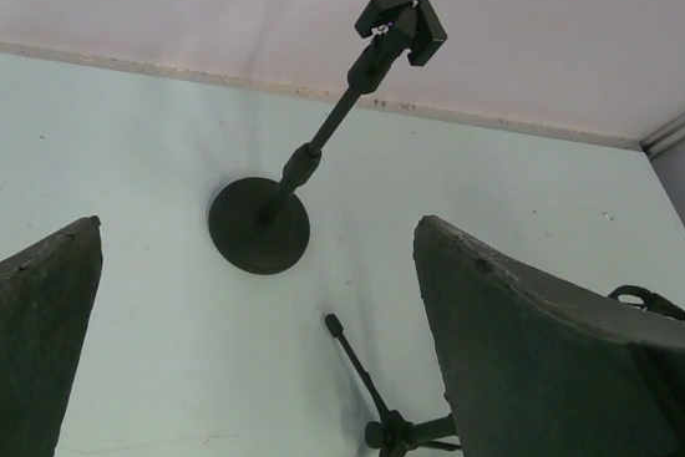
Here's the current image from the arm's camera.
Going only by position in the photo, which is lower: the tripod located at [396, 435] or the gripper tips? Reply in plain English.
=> In the photo, the tripod located at [396, 435] appears lower than the gripper tips.
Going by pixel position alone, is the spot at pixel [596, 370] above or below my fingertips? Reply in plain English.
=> In the camera image, the spot at pixel [596, 370] is below the fingertips.
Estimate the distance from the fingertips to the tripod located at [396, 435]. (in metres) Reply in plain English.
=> roughly 0.396 m
